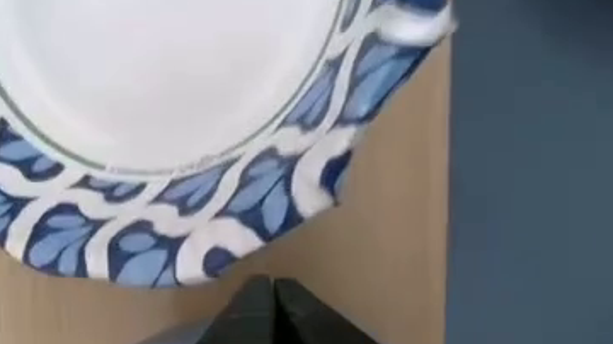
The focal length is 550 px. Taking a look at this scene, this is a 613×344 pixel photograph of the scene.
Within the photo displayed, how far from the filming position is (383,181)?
0.21m

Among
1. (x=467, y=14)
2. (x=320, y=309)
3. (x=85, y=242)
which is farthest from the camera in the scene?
(x=467, y=14)

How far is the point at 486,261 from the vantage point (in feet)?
1.19

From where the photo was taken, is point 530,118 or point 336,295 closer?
point 336,295

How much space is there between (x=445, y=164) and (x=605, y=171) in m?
0.19

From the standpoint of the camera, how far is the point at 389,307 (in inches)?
8.51

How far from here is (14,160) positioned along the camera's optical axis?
15.5 cm

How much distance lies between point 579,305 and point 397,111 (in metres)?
0.24

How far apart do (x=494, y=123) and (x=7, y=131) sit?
10.84 inches

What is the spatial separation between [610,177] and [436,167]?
0.20 m

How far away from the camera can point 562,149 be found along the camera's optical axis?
348 millimetres

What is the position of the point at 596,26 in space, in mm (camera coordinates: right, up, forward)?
(156, 79, 333)

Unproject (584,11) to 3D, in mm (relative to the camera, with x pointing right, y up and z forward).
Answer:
(149, 87, 331)

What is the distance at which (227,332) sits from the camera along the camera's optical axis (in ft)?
0.25

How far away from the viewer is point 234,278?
21.5 cm

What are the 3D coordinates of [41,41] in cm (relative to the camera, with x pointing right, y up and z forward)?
(-8.5, 4.2, 16.5)

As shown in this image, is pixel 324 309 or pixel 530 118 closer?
pixel 324 309

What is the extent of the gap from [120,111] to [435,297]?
0.446 ft

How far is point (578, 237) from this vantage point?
0.36m

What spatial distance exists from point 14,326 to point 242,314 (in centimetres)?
19.2

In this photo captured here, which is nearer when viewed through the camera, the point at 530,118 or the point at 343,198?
the point at 343,198

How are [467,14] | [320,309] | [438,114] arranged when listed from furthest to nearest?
[467,14]
[438,114]
[320,309]

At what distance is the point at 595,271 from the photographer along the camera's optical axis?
0.36 meters
